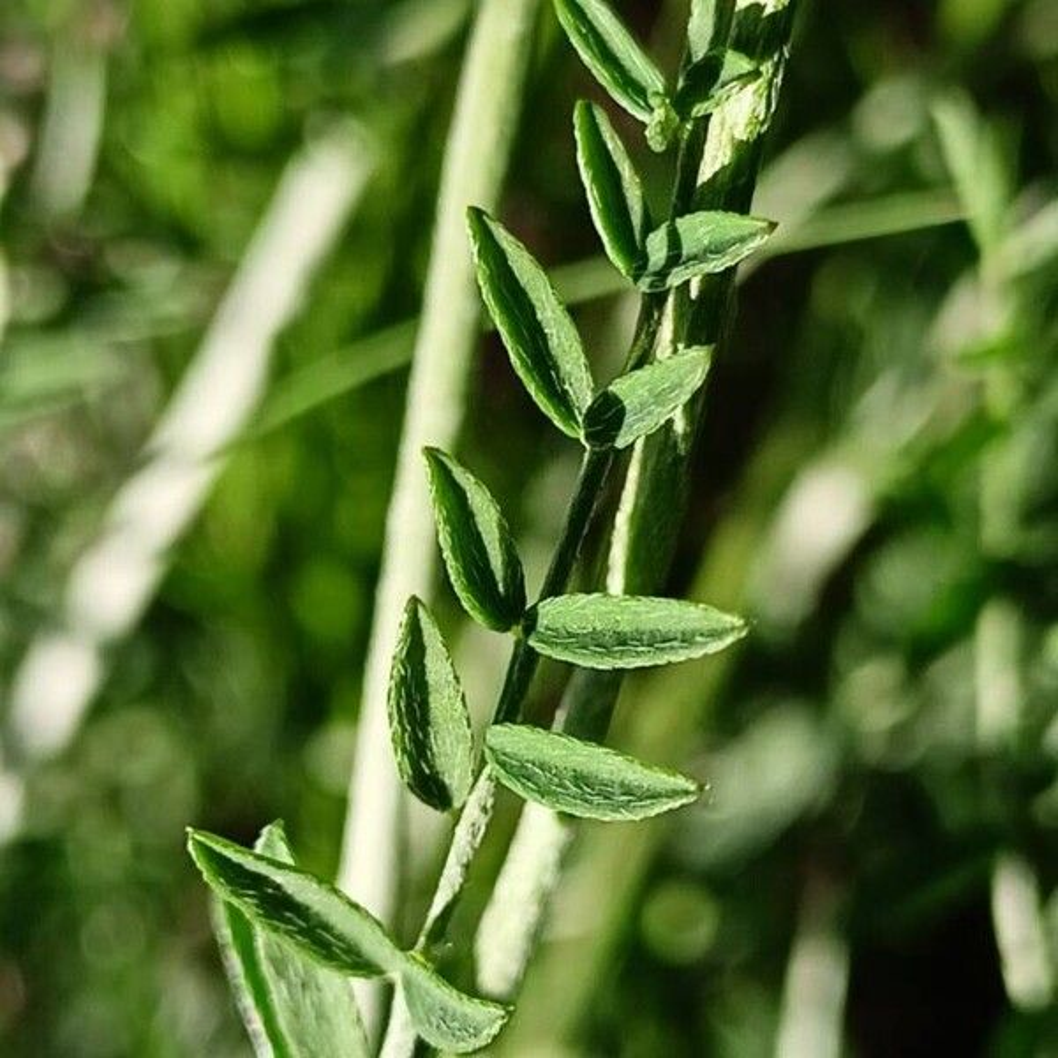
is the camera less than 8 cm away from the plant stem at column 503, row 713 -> no
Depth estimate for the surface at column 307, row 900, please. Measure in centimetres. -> 14.9 cm.
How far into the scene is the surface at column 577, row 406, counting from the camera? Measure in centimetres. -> 15.6 cm.
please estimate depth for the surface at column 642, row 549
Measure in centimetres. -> Around 16.4 cm.
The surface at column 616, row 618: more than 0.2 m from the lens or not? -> no
